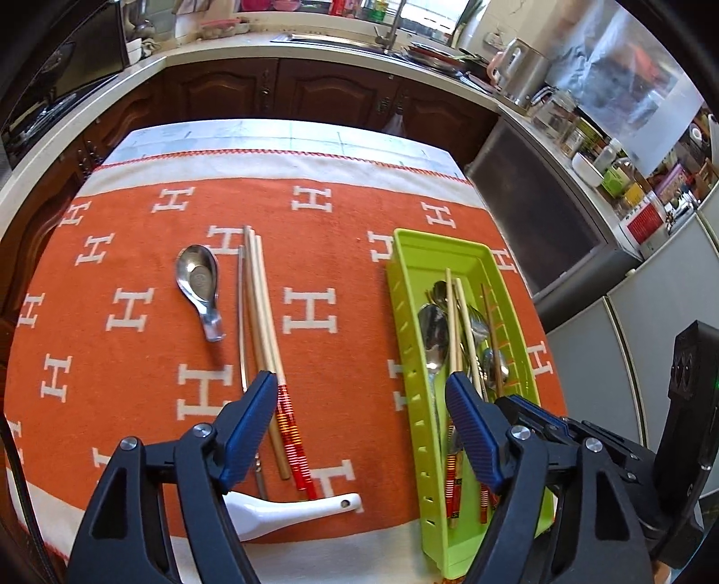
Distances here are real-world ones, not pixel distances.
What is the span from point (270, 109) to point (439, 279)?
741mm

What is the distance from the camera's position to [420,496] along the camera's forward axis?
0.174 metres

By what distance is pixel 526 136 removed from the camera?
1.970 feet

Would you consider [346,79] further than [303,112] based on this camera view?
No

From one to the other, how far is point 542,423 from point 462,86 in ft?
3.076

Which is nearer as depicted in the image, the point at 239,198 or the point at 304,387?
the point at 304,387

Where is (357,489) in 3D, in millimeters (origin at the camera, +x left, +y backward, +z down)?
(0, -173, 137)

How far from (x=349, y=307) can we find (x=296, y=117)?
2.451 feet

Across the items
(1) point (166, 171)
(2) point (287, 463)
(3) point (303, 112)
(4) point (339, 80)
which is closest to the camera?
(2) point (287, 463)

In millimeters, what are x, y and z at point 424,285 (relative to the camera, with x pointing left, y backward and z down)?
(-70, -283, -20)

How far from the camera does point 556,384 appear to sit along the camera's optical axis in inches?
10.50

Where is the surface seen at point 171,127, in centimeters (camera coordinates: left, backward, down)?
(34.3, -34.2, -32.7)

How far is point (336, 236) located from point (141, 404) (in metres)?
0.247

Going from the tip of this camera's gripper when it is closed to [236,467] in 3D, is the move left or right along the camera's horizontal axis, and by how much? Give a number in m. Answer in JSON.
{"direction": "left", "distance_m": 0.037}

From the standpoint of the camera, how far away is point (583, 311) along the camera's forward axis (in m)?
0.509

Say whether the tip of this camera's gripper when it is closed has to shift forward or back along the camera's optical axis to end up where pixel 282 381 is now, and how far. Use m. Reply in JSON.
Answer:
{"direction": "forward", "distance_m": 0.067}

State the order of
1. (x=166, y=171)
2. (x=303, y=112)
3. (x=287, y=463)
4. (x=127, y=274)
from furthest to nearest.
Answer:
(x=303, y=112), (x=166, y=171), (x=127, y=274), (x=287, y=463)

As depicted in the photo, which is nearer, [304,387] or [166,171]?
[304,387]

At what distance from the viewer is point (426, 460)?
0.568 feet

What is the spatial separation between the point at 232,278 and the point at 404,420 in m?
0.193

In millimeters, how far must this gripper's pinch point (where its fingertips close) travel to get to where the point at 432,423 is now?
76

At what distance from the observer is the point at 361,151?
0.403 m

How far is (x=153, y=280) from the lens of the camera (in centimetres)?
20.8

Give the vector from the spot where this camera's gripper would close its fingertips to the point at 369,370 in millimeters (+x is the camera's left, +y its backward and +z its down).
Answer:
(-10, -94, 19)

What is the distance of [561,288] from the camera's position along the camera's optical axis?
1.850ft

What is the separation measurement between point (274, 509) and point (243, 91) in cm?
90.5

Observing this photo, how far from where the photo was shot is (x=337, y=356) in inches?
8.79
